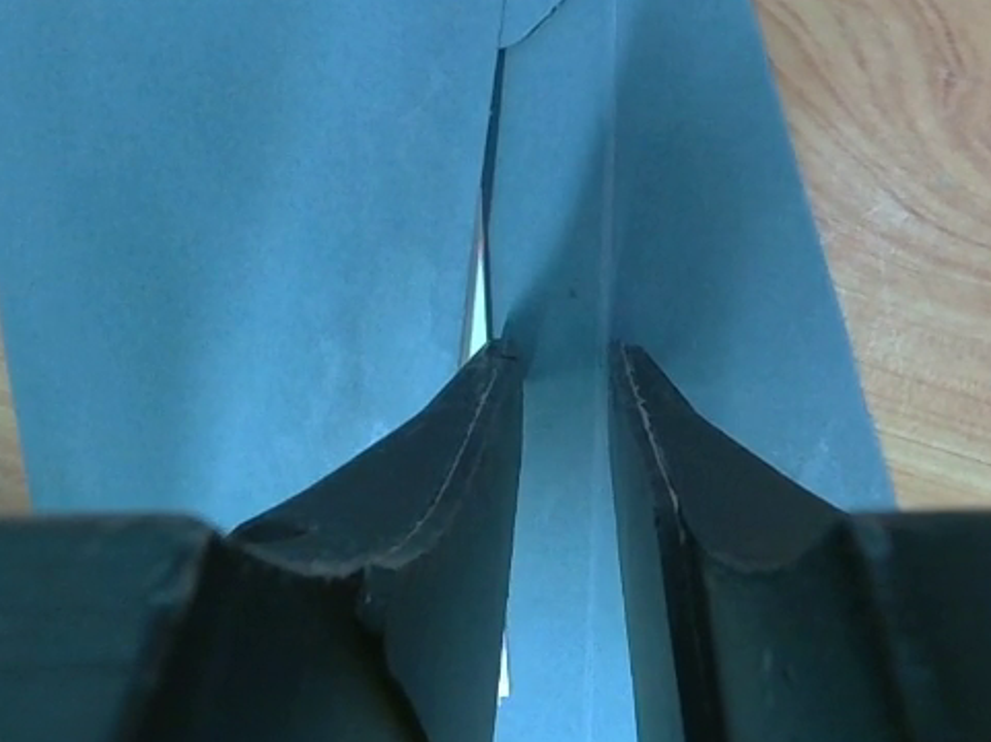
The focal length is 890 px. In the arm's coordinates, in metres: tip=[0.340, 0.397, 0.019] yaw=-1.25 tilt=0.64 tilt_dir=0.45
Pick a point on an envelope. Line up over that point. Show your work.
Envelope: at (268, 116)
Going straight down, the gripper lands at: (539, 360)
Error right in the image ≈ -0.044 m
Error up in the image ≈ 0.042 m
Image right, in the arm's axes = (cos(yaw), sin(yaw)) = (cos(-1.25), sin(-1.25)) = (0.315, -0.949)
Image up, in the arm's axes = (-sin(yaw), cos(yaw)) = (0.949, 0.315)
Move = error right · image right + error up · image up = -0.044 · (0.315, -0.949) + 0.042 · (0.949, 0.315) = (0.026, 0.055) m
Target = tip + move = (0.340, 0.397) + (0.026, 0.055) = (0.366, 0.452) m
Length of the move = √(0.026² + 0.055²) = 0.061 m
Already lined up (within 0.02 m)? 0.061 ≥ 0.02, so no
